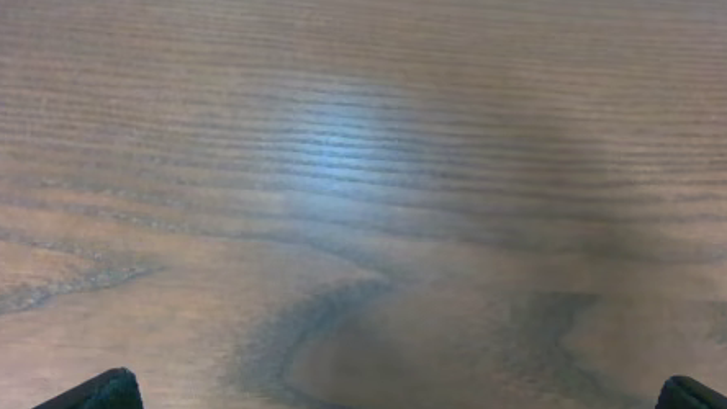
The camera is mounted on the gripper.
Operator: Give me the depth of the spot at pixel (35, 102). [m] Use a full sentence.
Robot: Along the camera's viewing axis, the spot at pixel (35, 102) is 0.213 m out.
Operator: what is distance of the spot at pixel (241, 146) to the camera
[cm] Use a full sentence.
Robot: From the lens, the spot at pixel (241, 146) is about 21.0 cm away.
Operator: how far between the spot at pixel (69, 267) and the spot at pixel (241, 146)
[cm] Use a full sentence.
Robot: The distance of the spot at pixel (69, 267) from the spot at pixel (241, 146) is about 7.3 cm.
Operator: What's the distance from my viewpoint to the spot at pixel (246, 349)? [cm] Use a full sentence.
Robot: The spot at pixel (246, 349) lies at roughly 17.4 cm from the camera.
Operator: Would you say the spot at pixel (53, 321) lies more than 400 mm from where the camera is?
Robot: No.
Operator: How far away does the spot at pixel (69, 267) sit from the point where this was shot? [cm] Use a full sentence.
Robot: The range from the camera to the spot at pixel (69, 267) is 18.3 cm.
